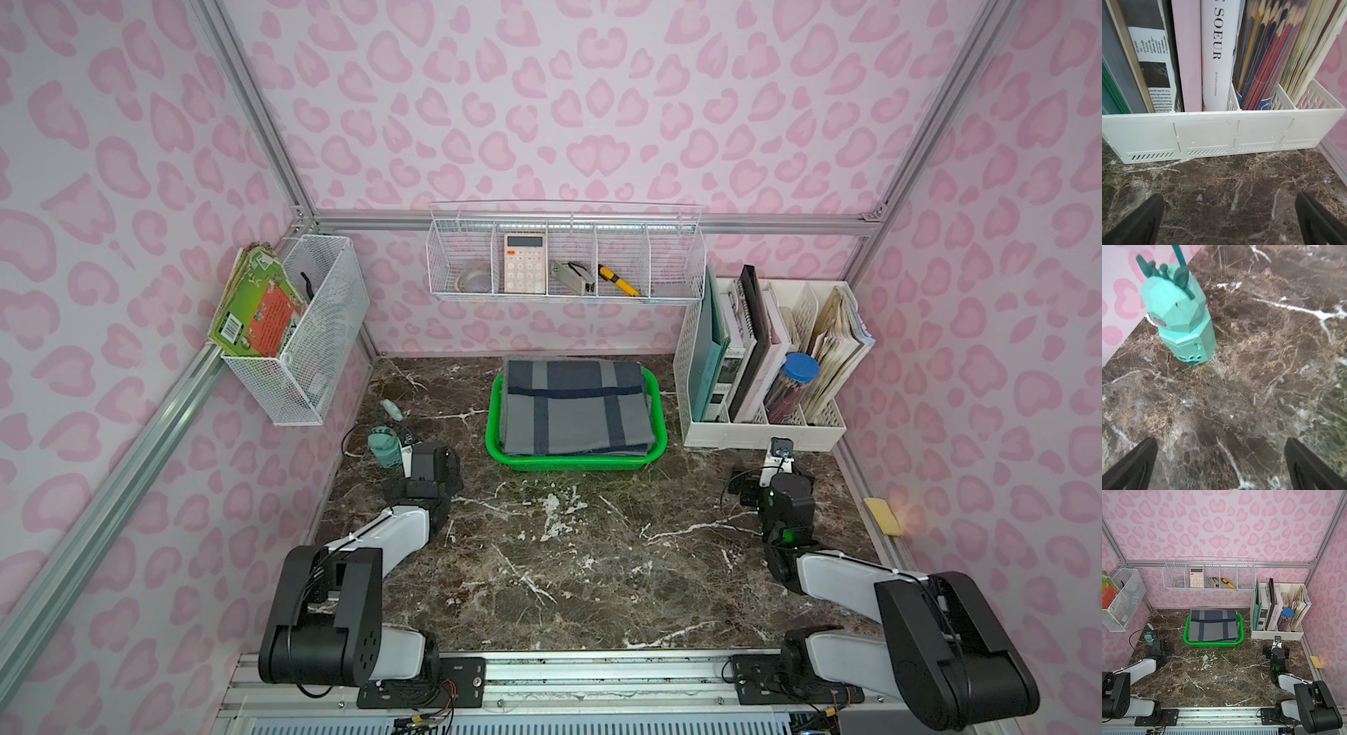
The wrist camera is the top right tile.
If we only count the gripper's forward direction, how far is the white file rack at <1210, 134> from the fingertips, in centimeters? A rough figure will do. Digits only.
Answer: 10
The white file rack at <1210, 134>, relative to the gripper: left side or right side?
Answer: left
